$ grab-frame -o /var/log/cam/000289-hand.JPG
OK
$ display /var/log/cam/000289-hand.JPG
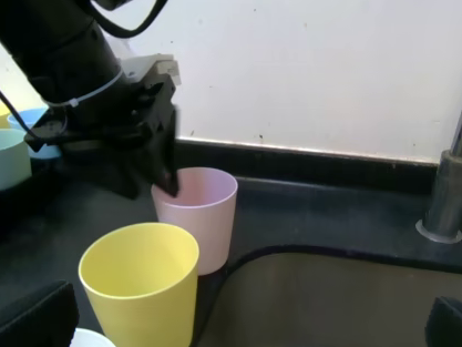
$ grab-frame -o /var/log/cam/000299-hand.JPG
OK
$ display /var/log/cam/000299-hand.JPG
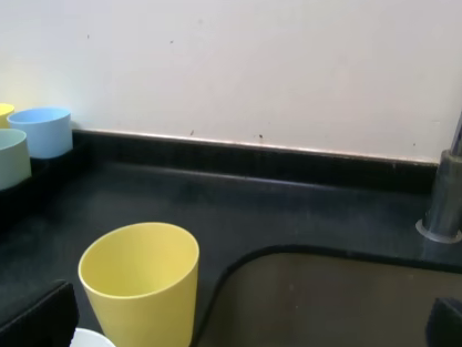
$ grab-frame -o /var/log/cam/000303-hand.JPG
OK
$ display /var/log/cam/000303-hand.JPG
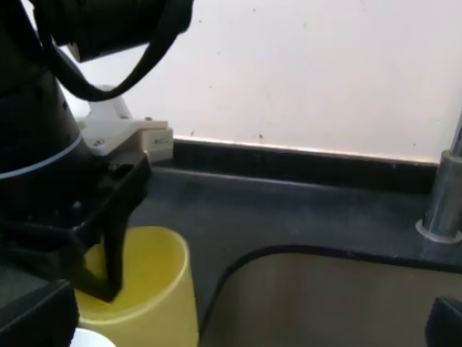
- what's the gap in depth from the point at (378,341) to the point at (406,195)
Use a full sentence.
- Along the optical axis, the point at (406,195) is offset behind the point at (378,341) by 0.110 m.
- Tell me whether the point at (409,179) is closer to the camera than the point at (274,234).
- No
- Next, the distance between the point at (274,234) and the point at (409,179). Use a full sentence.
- distance from the point at (274,234) to the point at (409,179) is roughly 0.211 m
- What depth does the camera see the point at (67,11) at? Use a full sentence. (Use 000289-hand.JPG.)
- The point at (67,11) lies at roughly 0.215 m from the camera.
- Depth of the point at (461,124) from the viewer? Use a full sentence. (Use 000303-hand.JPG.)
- The point at (461,124) has a depth from the camera of 0.353 m.
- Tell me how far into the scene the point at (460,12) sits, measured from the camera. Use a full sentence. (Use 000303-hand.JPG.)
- The camera sees the point at (460,12) at a depth of 0.395 m.
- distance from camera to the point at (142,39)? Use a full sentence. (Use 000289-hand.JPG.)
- Seen from the camera, the point at (142,39) lies at a depth of 0.494 m.
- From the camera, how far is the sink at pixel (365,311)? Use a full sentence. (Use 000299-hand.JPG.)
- The estimated depth of the sink at pixel (365,311) from the camera is 0.363 m.
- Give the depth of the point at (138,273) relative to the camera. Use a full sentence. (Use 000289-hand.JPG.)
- Seen from the camera, the point at (138,273) lies at a depth of 0.280 m.
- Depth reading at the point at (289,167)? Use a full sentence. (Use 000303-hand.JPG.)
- The depth of the point at (289,167) is 0.507 m.
